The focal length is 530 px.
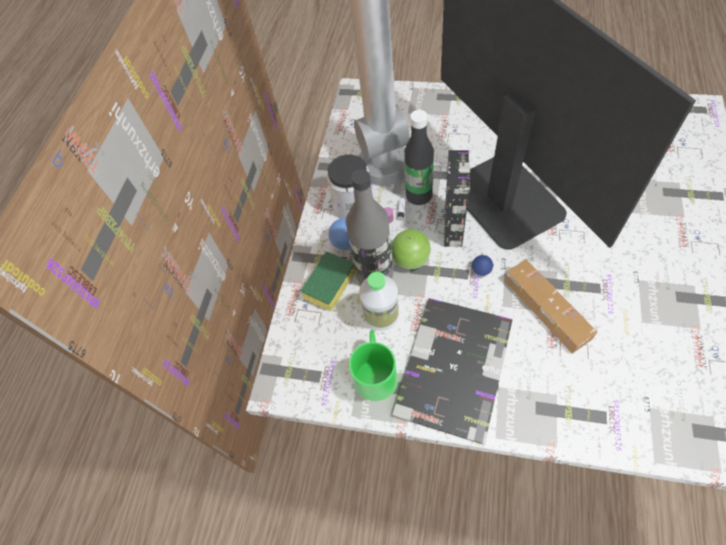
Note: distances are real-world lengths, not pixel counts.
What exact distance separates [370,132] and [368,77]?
13.2cm

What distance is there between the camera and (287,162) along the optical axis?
1.68 m

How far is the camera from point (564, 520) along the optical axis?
1525mm

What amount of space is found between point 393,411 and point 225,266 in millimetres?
601

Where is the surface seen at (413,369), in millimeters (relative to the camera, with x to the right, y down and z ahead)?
(92, 176, 966)

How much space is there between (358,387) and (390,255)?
254 millimetres

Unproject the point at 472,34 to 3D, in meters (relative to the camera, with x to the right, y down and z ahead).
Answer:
(0.198, -0.429, 0.960)

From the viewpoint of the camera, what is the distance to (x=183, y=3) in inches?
39.43

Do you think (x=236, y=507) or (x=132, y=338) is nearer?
(x=132, y=338)

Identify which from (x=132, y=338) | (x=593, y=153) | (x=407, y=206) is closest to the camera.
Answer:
(x=593, y=153)

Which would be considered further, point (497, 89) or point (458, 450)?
point (458, 450)

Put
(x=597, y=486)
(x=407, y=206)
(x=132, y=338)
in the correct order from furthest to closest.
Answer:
1. (x=597, y=486)
2. (x=407, y=206)
3. (x=132, y=338)

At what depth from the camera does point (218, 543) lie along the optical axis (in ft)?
5.18

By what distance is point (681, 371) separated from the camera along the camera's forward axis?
0.93m

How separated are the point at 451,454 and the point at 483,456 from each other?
96 mm

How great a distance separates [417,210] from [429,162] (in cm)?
13.3

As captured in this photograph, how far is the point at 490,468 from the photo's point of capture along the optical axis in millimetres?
1614

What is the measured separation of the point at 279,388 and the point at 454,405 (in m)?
0.32

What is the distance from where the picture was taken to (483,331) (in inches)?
38.98

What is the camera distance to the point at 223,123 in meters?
1.22

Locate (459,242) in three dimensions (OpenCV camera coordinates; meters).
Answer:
(0.198, -0.060, 1.086)

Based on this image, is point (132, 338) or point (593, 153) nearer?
point (593, 153)

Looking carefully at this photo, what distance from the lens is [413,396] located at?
3.087 ft
